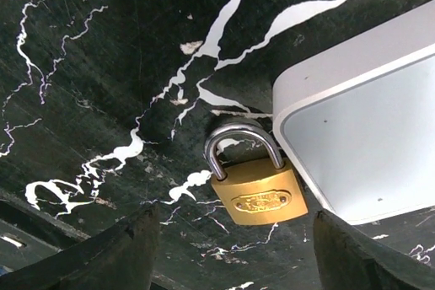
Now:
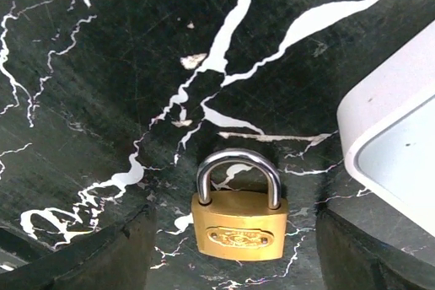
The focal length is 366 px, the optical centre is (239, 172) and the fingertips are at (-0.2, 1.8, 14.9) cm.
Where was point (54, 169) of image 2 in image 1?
[60, 143]
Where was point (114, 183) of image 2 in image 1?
[115, 156]
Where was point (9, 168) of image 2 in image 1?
[19, 141]
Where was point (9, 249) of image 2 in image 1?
[11, 221]
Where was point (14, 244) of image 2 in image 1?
[16, 216]
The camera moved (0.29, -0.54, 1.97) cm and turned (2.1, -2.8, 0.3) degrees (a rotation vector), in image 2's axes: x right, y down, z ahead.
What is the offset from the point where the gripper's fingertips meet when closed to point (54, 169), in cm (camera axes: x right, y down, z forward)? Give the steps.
Match in image 1: (60, 143)
Lens distortion: small
Corrected for the turn = (60, 143) rotated by (-2.1, 2.8, -0.3) degrees = (82, 158)
Disparity in x = 82 − 54 = 28 px
Pixels from centre = 82 − 239 = -157 px
Depth = (focal length × move right − pixels from centre × move ahead) / disparity = (366 × 0.29 − (-157) × 1.97) / 28 = (106.14 − (-309.29)) / 28 = 415.43 / 28 = 14.8 cm
Right of the camera = (x − centre x) × depth / focal length = (54 − 239) × 14.8 / 366 = -7.5 cm
Down from the camera = (y − centre y) × depth / focal length = (169 − 172) × 14.8 / 366 = -0.1 cm
Offset = (right, down, depth) − fingertips = (-7.5, -0.1, 14.8) − (-0.2, 1.8, 14.9) = (-7.3, -1.9, -0.1) cm
Between the fingers? no
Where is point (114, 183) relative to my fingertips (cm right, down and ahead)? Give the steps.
Match in image 1: (115, 156)
Lens distortion: small
Corrected for the turn = (115, 156) rotated by (-2.1, 2.8, -0.3) degrees = (135, 170)
Disparity in x = 135 − 114 = 21 px
Pixels from centre = 135 − 239 = -104 px
Depth = (focal length × move right − pixels from centre × move ahead) / disparity = (366 × 0.29 − (-104) × 1.97) / 21 = (106.14 − (-204.88)) / 21 = 311.02 / 21 = 14.8 cm
Right of the camera = (x − centre x) × depth / focal length = (114 − 239) × 14.8 / 366 = -5.1 cm
Down from the camera = (y − centre y) × depth / focal length = (183 − 172) × 14.8 / 366 = 0.4 cm
Offset = (right, down, depth) − fingertips = (-5.1, 0.4, 14.8) − (-0.2, 1.8, 14.9) = (-4.9, -1.4, -0.1) cm
Between the fingers? maybe
